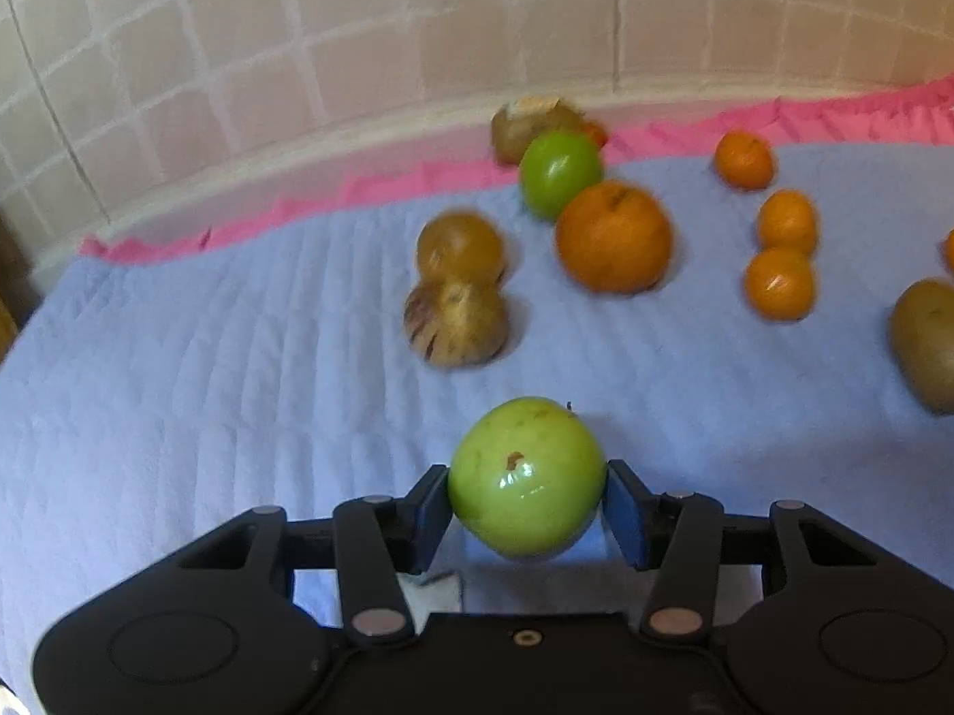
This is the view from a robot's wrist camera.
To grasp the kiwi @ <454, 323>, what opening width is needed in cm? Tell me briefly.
4.3 centimetres wide.

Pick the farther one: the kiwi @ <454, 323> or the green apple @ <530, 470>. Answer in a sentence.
The kiwi, it's more distant.

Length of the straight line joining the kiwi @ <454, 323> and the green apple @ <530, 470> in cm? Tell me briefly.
Close to 9.0 centimetres.

